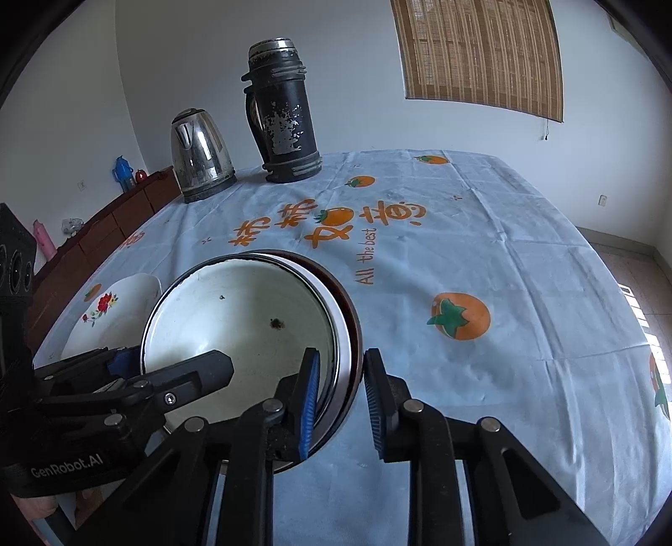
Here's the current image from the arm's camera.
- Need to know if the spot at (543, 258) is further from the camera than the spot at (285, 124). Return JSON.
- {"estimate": false}
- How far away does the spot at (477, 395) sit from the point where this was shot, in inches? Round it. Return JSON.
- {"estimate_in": 6}
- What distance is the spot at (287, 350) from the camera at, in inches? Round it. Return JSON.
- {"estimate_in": 6}
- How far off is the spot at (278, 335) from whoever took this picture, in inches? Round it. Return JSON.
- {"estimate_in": 6}
